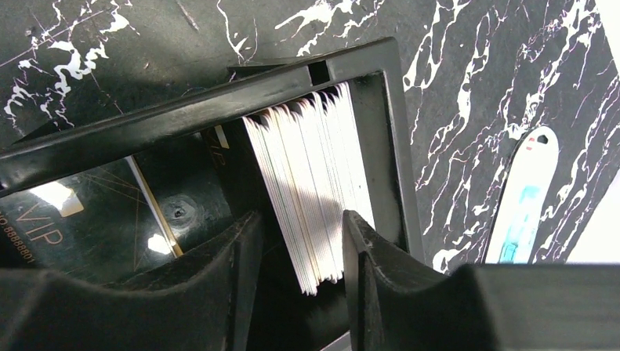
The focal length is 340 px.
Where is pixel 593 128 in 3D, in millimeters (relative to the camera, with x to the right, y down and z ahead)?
(321, -53, 372)

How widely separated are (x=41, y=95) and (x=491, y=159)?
31.1 cm

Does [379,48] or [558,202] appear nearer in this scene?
[379,48]

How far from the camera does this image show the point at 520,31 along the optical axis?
10.61 inches

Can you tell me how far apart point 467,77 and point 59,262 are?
10.91 inches

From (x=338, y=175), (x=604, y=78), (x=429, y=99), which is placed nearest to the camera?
(x=338, y=175)

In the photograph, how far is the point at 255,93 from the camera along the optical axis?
99 mm

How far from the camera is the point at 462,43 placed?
242 mm

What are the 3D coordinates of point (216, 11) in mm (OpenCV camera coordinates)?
(-44, -78, 161)

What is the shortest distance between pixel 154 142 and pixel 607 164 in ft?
1.724

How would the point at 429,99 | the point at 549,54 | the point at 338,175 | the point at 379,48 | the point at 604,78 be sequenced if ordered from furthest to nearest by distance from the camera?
1. the point at 604,78
2. the point at 549,54
3. the point at 429,99
4. the point at 338,175
5. the point at 379,48

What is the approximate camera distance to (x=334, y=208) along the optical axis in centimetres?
14.2

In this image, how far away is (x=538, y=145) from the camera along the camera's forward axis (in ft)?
1.051

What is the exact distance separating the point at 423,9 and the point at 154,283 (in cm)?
22.4

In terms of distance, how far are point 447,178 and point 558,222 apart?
22.2 centimetres

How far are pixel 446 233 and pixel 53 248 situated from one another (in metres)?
0.270

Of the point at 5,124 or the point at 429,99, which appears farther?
the point at 429,99

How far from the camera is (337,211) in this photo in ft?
0.472

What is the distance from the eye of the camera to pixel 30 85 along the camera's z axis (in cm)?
13.6

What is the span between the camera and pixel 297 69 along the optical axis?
104mm

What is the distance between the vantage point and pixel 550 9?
11.09 inches

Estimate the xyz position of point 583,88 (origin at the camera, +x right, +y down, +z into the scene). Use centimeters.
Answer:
(28.3, -9.0, 34.0)

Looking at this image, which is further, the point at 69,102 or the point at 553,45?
the point at 553,45
